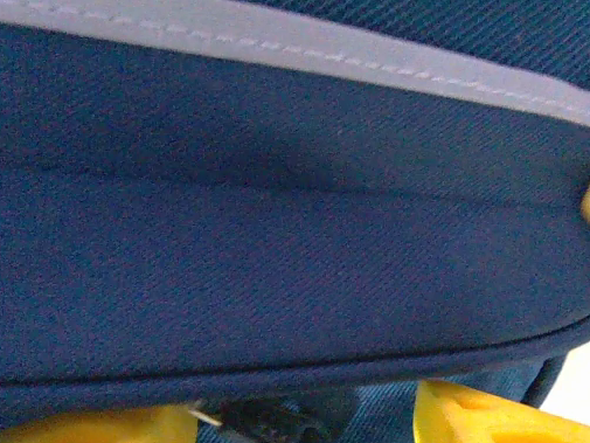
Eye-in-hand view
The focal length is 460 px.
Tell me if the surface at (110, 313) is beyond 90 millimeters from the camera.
No
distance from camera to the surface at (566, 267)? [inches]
Roughly 3.6 inches
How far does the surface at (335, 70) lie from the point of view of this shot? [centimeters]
Roughly 7.4 centimeters
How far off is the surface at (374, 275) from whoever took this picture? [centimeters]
Roughly 7.6 centimeters
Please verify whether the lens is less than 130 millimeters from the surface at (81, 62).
Yes
